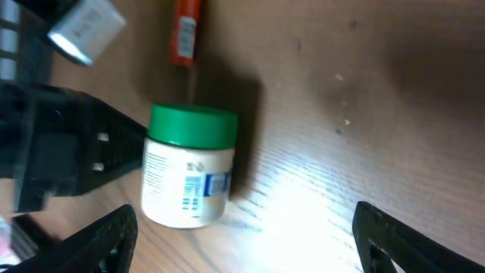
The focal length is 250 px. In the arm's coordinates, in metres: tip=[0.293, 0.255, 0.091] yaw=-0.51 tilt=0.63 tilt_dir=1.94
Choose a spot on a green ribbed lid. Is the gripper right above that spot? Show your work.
Green ribbed lid: at (191, 126)
Where the gripper would land: (307, 177)
Error right in the picture ~ -0.061 m
Error up in the picture ~ 0.038 m
Picture right, in the arm's axes = (cos(yaw), sin(yaw)) = (cos(-0.51), sin(-0.51)) = (0.873, -0.488)
Picture up, in the arm's axes = (-sin(yaw), cos(yaw)) = (0.488, 0.873)
Move = error right * picture right + error up * picture up = -0.061 * (0.873, -0.488) + 0.038 * (0.488, 0.873) = (-0.035, 0.063) m
Target = tip + move = (0.293, 0.255) + (-0.035, 0.063) = (0.258, 0.318) m
Length of the move = sqrt((-0.035)**2 + 0.063**2) = 0.072 m
Lined up (within 0.02 m)? 0.072 >= 0.02, so no
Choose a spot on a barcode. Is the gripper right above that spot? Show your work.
Barcode: at (187, 22)
Where the gripper would land: (307, 177)
Error right in the picture ~ -0.104 m
Error up in the picture ~ 0.129 m
Picture right, in the arm's axes = (cos(yaw), sin(yaw)) = (cos(-0.51), sin(-0.51)) = (0.873, -0.488)
Picture up, in the arm's axes = (-sin(yaw), cos(yaw)) = (0.488, 0.873)
Move = error right * picture right + error up * picture up = -0.104 * (0.873, -0.488) + 0.129 * (0.488, 0.873) = (-0.028, 0.163) m
Target = tip + move = (0.293, 0.255) + (-0.028, 0.163) = (0.265, 0.418) m
Length of the move = sqrt((-0.028)**2 + 0.163**2) = 0.165 m
Lined up (within 0.02 m)? 0.165 >= 0.02, so no
